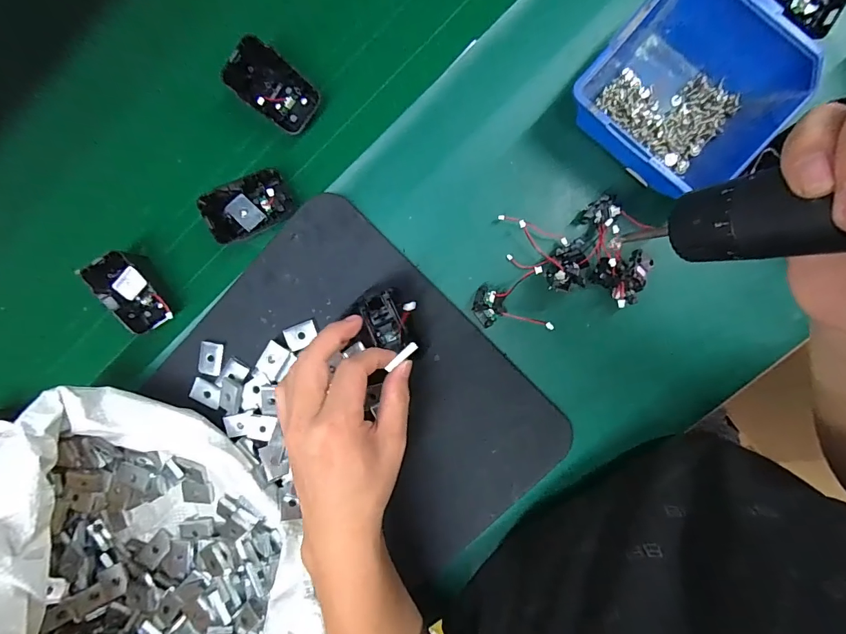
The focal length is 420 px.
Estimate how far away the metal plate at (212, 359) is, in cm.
36.7
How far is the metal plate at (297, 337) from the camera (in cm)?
35.5
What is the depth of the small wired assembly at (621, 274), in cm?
32.5
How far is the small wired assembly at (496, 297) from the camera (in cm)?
33.8
